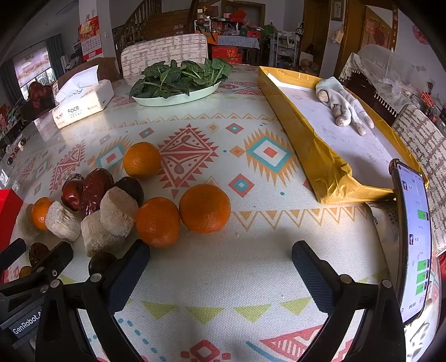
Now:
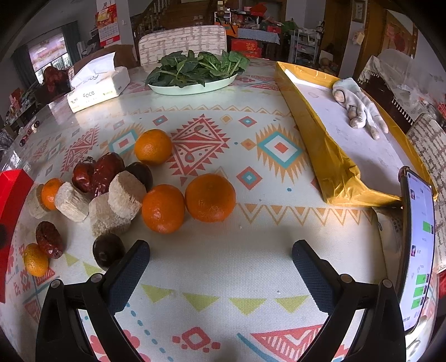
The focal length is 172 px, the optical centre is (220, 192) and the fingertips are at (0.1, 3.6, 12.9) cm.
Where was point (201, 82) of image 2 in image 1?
[185, 92]
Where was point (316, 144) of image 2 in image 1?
[305, 145]
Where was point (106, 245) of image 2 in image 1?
[101, 264]
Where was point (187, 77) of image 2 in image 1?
[171, 87]
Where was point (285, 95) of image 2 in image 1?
[270, 99]
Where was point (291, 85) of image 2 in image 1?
[276, 88]
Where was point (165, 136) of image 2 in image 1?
[154, 149]
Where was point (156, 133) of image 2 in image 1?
[144, 146]
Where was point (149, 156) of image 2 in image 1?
[138, 169]
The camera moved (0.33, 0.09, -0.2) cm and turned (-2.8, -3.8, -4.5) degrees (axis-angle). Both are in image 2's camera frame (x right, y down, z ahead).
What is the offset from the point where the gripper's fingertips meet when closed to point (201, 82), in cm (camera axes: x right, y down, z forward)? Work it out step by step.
Same point in image 1: (185, 92)
Lens distortion: too large to triangulate
Depth by eye ≈ 21.1 cm
Right of the camera ≈ -2.8 cm
Down from the camera ≈ -16.0 cm
Offset = (right, down, depth) − fingertips = (-2.8, -16.0, 21.1) − (0.1, 3.6, 12.9) = (-2.9, -19.6, 8.2) cm
Between the fingers? no
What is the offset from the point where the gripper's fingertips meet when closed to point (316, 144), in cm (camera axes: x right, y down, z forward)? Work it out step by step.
Same point in image 1: (305, 145)
Lens distortion: too large to triangulate
Depth by eye ≈ 13.8 cm
Right of the camera ≈ 9.0 cm
Down from the camera ≈ -4.6 cm
Offset = (right, down, depth) − fingertips = (9.0, -4.6, 13.8) − (0.1, 3.6, 12.9) = (8.9, -8.2, 0.9) cm
Between the fingers? no
